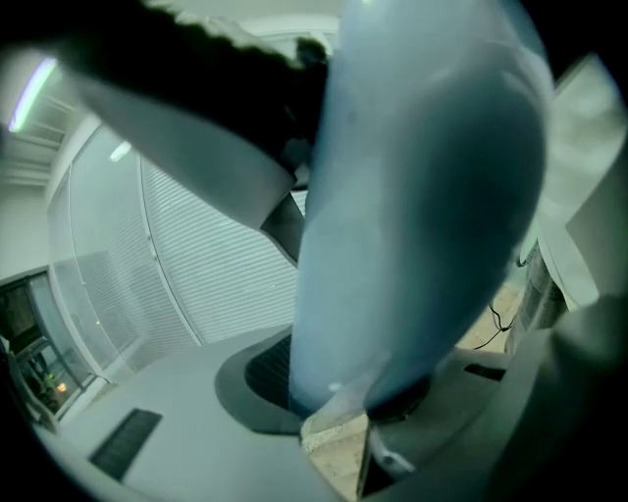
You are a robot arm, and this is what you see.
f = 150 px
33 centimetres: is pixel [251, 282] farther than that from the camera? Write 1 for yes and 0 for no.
1
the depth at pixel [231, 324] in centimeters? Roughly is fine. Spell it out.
Seventy-one centimetres
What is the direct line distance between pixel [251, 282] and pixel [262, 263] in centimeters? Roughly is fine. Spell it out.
Twelve centimetres
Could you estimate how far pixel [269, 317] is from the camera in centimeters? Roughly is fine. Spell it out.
Seventy-four centimetres
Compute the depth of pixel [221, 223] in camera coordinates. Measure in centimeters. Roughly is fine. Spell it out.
Sixty-two centimetres
